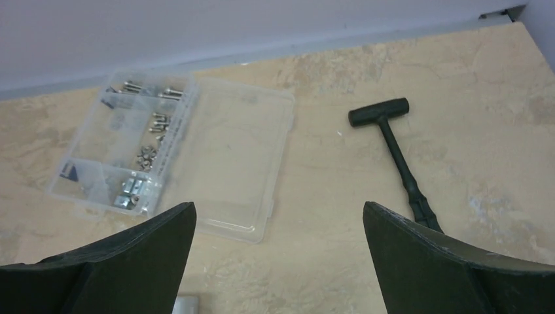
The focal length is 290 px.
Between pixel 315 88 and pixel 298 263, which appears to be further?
pixel 315 88

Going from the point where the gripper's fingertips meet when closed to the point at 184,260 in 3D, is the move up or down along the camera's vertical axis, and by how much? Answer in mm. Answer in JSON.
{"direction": "down", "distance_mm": 19}

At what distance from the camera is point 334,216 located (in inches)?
12.81

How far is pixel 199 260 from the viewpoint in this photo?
0.32 m

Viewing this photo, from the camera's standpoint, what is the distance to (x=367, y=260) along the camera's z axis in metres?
0.30

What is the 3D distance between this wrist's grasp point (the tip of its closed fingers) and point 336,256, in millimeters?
187

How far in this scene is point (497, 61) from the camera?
0.38 m

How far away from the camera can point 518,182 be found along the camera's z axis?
316mm

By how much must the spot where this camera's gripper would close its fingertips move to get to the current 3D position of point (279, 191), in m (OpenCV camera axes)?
(-0.003, 0.011, 0.198)

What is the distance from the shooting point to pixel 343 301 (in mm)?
289

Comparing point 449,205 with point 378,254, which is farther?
point 449,205

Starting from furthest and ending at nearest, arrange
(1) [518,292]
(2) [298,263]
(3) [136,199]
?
(3) [136,199], (2) [298,263], (1) [518,292]

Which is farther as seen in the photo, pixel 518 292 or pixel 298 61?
pixel 298 61

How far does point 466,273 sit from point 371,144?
0.30 meters

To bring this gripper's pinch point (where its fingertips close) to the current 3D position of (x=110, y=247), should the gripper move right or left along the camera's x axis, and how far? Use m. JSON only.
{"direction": "left", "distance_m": 0.048}

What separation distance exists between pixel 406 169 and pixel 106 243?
305mm

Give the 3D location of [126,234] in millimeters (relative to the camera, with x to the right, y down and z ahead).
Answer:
(-52, 25, 94)

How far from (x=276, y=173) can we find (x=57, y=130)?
348 millimetres

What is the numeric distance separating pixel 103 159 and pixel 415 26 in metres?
0.50

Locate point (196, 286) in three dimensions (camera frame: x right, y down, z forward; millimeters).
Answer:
(-96, 139, 313)

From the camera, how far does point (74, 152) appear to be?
37.3 centimetres

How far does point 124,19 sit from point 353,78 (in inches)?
13.05

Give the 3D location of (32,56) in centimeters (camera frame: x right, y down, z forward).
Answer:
(-38.8, -16.2, 43.5)

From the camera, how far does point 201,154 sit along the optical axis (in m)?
0.38

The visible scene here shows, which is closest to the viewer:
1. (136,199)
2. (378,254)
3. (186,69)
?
(378,254)

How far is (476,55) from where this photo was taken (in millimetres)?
392

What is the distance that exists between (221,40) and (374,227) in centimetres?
40.2
